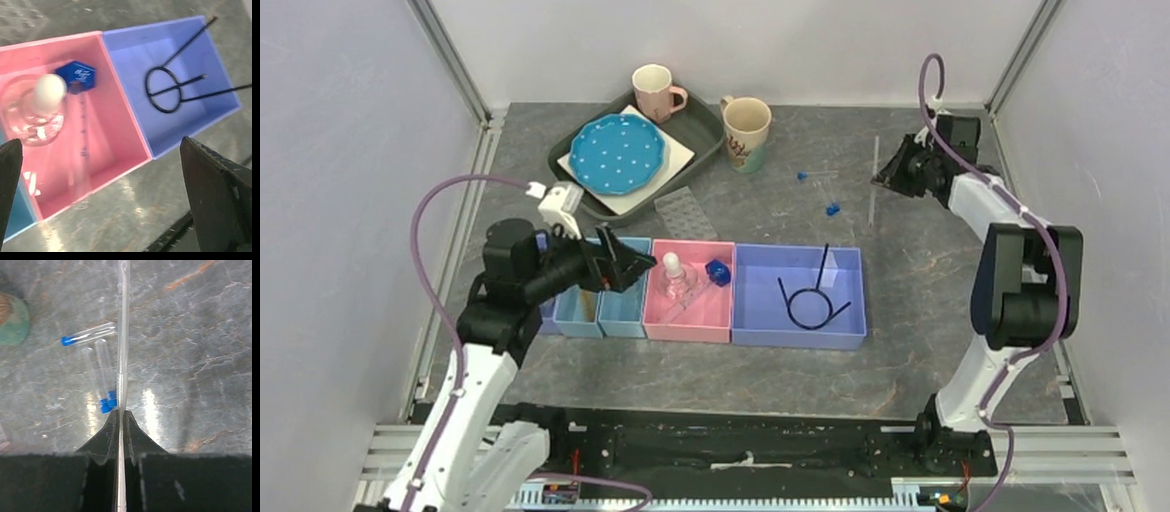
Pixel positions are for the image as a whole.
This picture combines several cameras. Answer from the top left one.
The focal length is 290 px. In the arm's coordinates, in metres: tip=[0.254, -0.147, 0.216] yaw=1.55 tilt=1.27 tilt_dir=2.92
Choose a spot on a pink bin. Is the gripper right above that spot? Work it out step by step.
Pink bin: pixel (114, 143)
Spot straight below the gripper: (4, 177)
Gap right in the picture: about 0.135 m
Gap up in the picture: about 0.050 m
Picture right, in the arm's axes = (cos(yaw), sin(yaw)) = (cos(1.55), sin(1.55)) = (0.021, 1.000)
Picture up, in the arm's axes = (-sin(yaw), cos(yaw)) = (-1.000, 0.021)
Move = gap right * picture right + gap up * picture up = 0.135 * (0.021, 1.000) + 0.050 * (-1.000, 0.021) = (-0.047, 0.136) m
Goal = tip + move = (0.254, -0.147) + (-0.047, 0.136) = (0.207, -0.011) m
Length of the move = sqrt((-0.047)^2 + 0.136^2) = 0.144 m
Lined up (within 0.02 m)? 0.144 >= 0.02, so no
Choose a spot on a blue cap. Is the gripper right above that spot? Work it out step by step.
Blue cap: pixel (76, 73)
Spot straight below the gripper: (4, 177)
Gap right in the picture: about 0.060 m
Gap up in the picture: about 0.122 m
Picture right, in the arm's axes = (cos(yaw), sin(yaw)) = (cos(1.55), sin(1.55)) = (0.021, 1.000)
Picture up, in the arm's axes = (-sin(yaw), cos(yaw)) = (-1.000, 0.021)
Move = gap right * picture right + gap up * picture up = 0.060 * (0.021, 1.000) + 0.122 * (-1.000, 0.021) = (-0.121, 0.063) m
Goal = tip + move = (0.254, -0.147) + (-0.121, 0.063) = (0.133, -0.084) m
Length of the move = sqrt((-0.121)^2 + 0.063^2) = 0.136 m
Lined up (within 0.02 m)? 0.136 >= 0.02, so no
